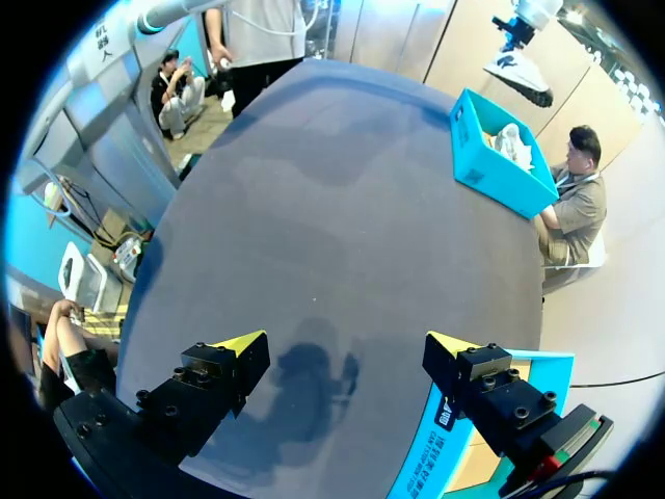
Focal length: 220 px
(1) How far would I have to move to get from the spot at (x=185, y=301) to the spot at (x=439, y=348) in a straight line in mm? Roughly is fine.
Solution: 414
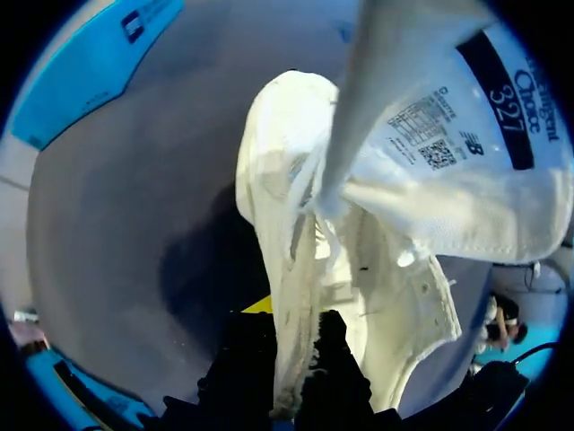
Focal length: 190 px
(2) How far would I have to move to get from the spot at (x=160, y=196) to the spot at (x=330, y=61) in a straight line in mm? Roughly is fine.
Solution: 260
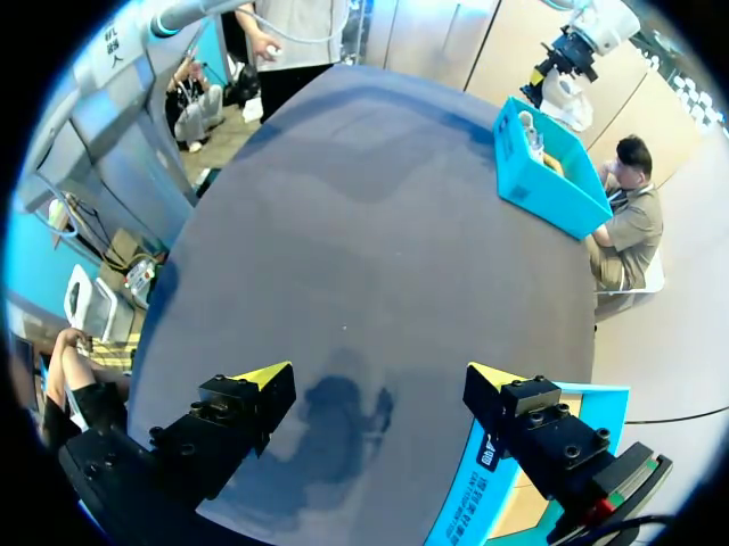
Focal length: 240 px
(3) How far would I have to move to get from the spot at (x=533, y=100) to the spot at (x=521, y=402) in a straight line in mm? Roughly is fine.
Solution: 589
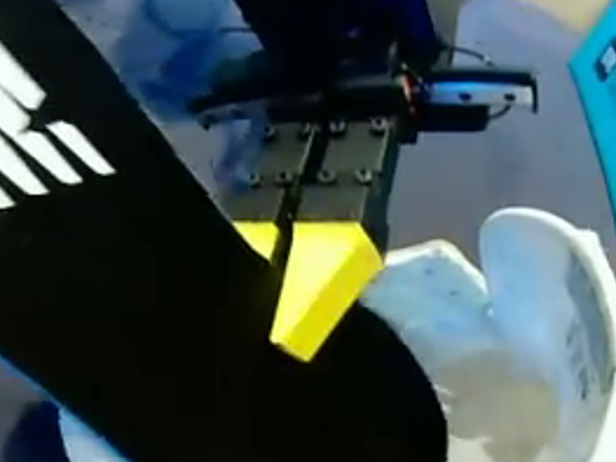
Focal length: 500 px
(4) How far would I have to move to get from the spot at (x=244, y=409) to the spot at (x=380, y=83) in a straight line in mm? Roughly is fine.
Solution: 111
